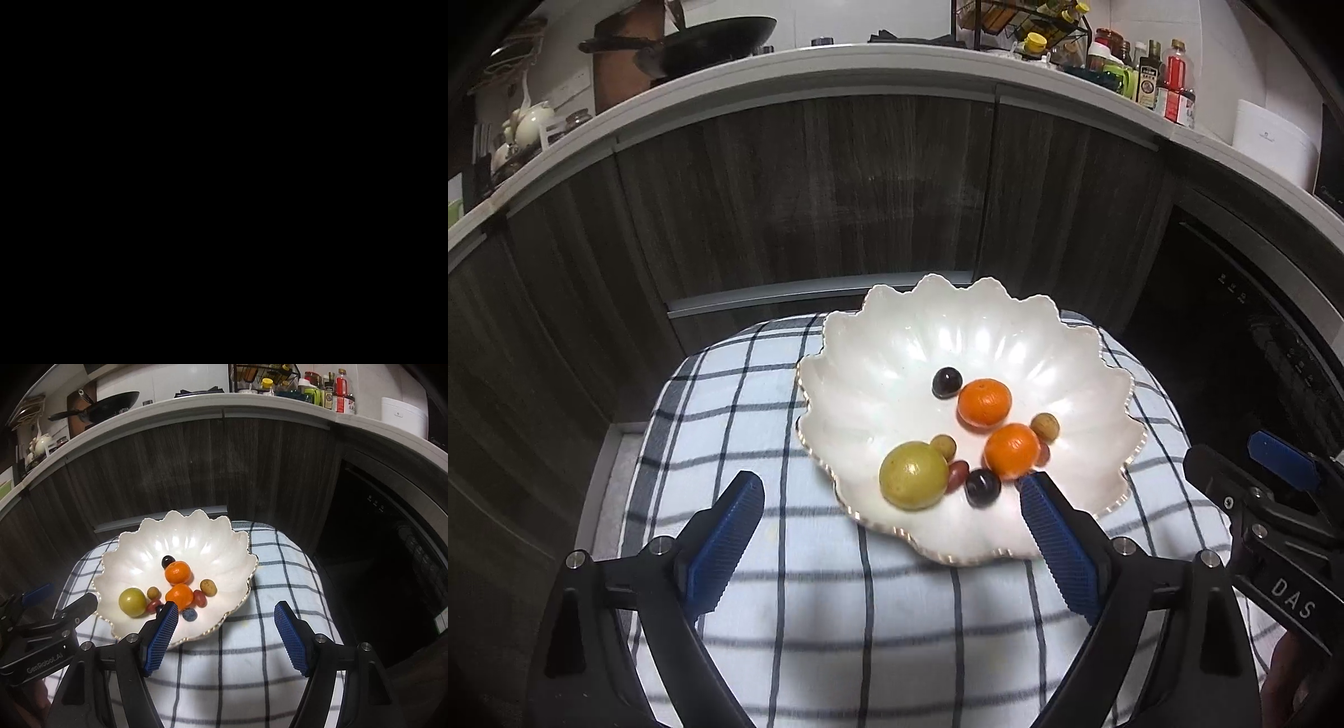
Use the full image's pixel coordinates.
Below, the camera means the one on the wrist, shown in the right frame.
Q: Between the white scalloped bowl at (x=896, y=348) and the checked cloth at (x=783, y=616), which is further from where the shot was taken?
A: It's the white scalloped bowl.
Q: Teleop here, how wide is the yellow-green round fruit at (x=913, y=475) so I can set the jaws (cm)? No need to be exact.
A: About 5 centimeters across.
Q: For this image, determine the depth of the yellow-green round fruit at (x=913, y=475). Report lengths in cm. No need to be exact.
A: Maybe 22 centimeters.
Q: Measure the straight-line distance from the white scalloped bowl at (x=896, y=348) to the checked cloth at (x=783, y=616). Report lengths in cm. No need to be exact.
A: ~26 centimeters
